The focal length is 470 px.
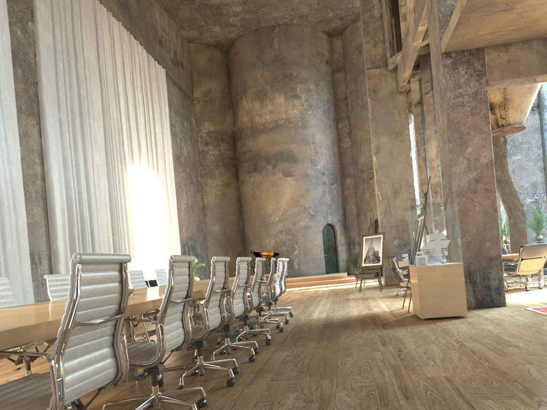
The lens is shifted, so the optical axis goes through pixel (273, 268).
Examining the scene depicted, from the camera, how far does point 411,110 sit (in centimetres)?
1629

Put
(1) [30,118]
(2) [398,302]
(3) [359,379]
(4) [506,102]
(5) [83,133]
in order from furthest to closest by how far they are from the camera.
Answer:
(5) [83,133] > (4) [506,102] > (1) [30,118] > (2) [398,302] > (3) [359,379]

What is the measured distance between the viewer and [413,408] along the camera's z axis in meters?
2.75

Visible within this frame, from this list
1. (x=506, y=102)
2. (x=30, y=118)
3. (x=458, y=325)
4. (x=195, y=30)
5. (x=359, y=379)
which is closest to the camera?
(x=359, y=379)

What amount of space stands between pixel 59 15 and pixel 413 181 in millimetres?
10146

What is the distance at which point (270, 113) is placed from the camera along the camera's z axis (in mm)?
20985

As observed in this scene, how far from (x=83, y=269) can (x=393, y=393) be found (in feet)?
7.04

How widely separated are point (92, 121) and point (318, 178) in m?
11.2

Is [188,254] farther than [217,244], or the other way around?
[217,244]

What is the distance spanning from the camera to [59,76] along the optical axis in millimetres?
10817

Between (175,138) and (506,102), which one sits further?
(175,138)

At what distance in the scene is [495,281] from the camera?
6.97m

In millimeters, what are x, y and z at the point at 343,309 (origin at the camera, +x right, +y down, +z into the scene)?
(1268, 754, 8537)

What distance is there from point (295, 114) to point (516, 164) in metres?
10.6

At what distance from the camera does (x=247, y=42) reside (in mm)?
21338

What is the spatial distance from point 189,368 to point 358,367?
1407 mm

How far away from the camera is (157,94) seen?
16780 mm

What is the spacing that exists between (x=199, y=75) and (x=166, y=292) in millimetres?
21409

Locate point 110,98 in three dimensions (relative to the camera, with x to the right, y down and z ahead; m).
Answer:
(-4.60, -4.81, 13.28)

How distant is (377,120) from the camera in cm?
1395

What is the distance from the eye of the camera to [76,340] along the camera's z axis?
6.20ft

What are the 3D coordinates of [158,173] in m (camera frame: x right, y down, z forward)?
(-3.98, -3.27, 16.22)

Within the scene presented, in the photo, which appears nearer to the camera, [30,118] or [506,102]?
[30,118]
